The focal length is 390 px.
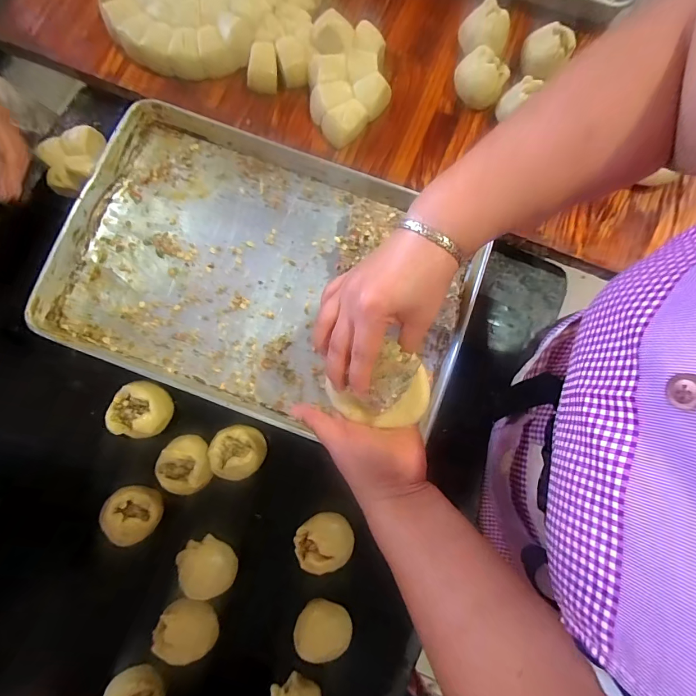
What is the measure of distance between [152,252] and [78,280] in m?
0.119

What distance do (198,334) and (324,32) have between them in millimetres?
504

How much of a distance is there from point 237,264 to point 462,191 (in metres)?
0.422

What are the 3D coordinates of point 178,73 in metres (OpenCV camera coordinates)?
(-0.283, -0.457, 0.646)

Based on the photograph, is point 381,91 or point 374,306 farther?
point 381,91

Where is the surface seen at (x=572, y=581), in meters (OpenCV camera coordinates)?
(0.135, 0.140, 0.232)

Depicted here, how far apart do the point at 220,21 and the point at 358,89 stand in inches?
9.87

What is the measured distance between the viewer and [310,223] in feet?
2.100

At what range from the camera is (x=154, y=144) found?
2.117ft

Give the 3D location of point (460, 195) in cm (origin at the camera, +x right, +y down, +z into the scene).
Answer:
(8.7, -11.8, 30.0)

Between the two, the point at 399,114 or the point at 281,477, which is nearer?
the point at 399,114

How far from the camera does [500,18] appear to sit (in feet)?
1.988

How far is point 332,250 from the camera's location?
0.632m

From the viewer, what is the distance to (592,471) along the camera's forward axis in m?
0.238

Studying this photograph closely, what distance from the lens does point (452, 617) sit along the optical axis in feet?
0.902

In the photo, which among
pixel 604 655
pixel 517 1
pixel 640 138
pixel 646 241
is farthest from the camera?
pixel 517 1

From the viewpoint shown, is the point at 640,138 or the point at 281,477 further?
the point at 281,477

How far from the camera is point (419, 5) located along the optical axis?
0.679 m

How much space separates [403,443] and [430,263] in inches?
6.62

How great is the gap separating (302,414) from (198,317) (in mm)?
336

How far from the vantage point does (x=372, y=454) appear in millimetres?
341

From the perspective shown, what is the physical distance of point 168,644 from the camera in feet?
1.592

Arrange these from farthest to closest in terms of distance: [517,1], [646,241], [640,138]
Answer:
[517,1]
[646,241]
[640,138]
